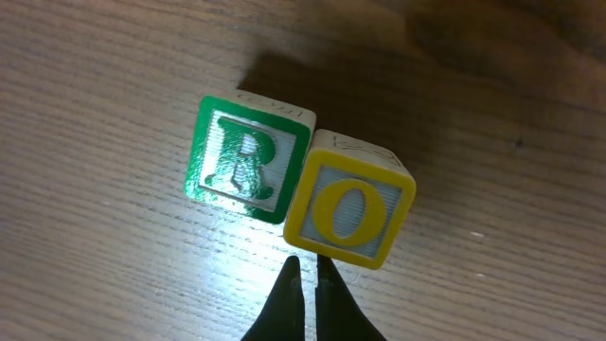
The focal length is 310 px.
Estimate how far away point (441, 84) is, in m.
0.10
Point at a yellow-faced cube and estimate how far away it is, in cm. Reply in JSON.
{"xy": [354, 194], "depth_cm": 8.0}
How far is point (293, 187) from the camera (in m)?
0.08
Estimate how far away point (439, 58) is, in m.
0.10
